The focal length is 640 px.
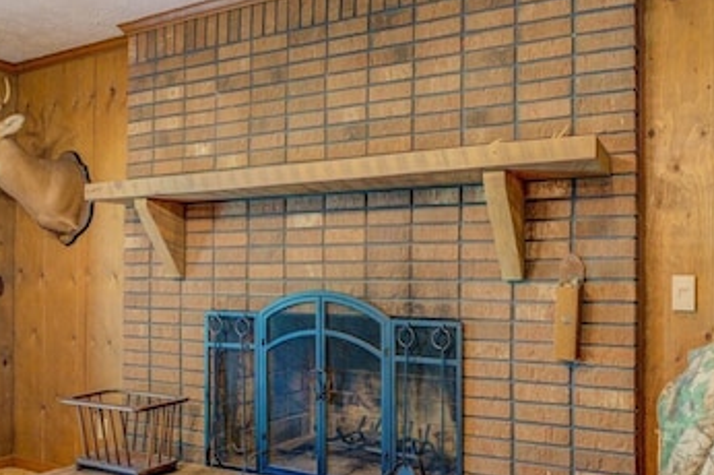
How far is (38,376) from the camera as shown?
12.3ft

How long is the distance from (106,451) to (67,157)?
1.59 metres

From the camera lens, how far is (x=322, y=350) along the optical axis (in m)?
2.55

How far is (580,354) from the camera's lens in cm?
201

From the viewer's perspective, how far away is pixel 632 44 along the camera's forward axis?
6.72ft

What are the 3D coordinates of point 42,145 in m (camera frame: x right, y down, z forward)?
(-1.69, -0.47, 3.82)

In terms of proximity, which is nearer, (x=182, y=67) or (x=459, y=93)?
(x=459, y=93)

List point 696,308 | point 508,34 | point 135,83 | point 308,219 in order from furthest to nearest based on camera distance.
point 135,83
point 308,219
point 508,34
point 696,308

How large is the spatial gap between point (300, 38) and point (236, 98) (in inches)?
15.6

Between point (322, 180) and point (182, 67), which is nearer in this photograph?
point (322, 180)

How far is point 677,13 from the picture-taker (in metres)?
2.07

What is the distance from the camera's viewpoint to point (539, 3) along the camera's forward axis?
2.23 meters

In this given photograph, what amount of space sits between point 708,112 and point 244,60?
6.14ft

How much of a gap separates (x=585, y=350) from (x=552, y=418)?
257mm

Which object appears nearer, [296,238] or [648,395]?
[648,395]

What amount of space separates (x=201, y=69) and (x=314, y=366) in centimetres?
143

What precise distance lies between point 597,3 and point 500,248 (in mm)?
857

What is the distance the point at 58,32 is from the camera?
136 inches

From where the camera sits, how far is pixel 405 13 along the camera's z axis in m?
2.51

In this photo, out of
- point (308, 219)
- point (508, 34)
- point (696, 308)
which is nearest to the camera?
point (696, 308)

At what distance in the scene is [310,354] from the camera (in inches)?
103

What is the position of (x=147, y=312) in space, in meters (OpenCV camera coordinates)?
(-0.97, 0.37, 3.13)

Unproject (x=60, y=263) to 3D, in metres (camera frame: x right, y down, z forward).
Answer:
(-1.58, 0.16, 3.69)
